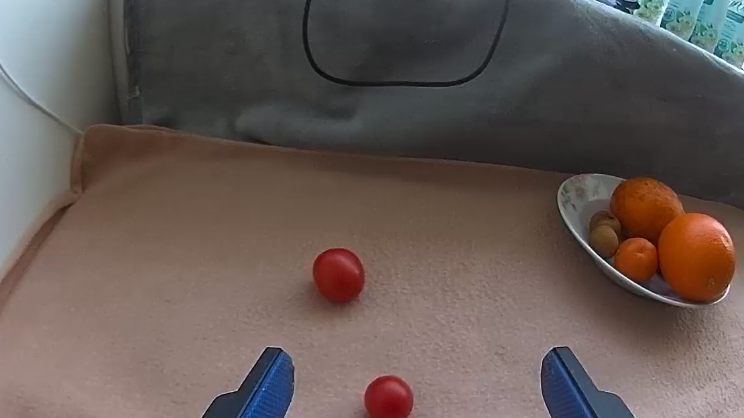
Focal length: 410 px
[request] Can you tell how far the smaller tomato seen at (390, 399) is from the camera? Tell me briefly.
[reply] Around 18.3 centimeters.
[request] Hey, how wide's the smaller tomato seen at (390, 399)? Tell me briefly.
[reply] Somewhere near 2.4 centimeters.
